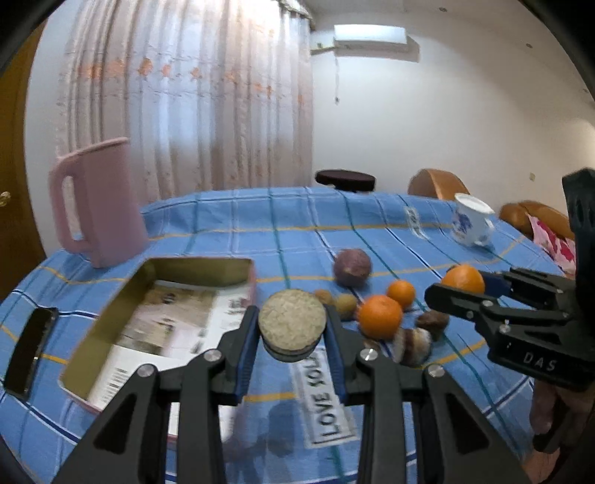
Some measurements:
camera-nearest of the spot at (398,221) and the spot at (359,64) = The spot at (398,221).
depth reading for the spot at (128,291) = 0.21 metres.
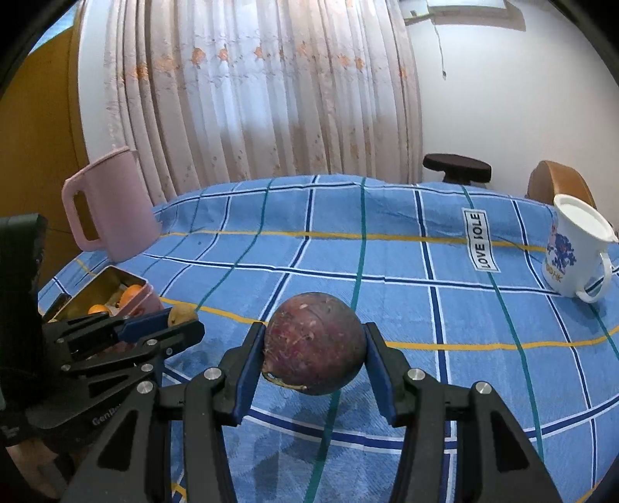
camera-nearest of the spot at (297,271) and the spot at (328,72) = The spot at (297,271).
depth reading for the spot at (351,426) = 0.12 metres.
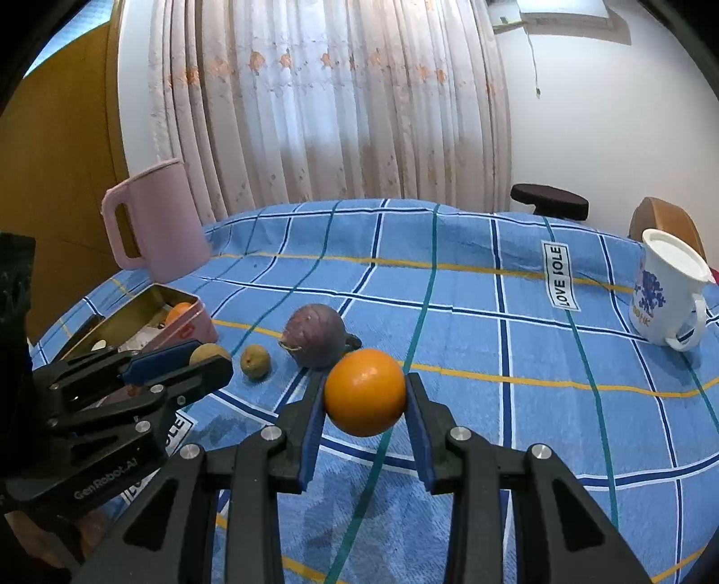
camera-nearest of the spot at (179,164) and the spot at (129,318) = The spot at (129,318).
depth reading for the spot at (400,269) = 0.33 metres.
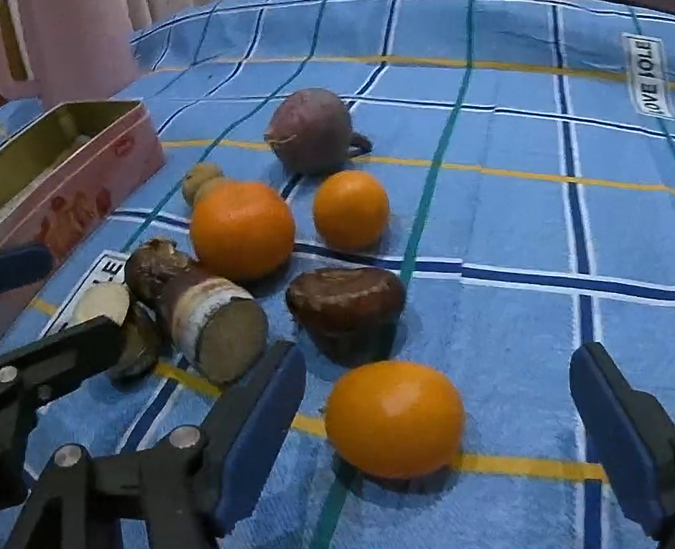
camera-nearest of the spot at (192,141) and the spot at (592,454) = The spot at (592,454).
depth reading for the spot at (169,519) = 0.06 metres.
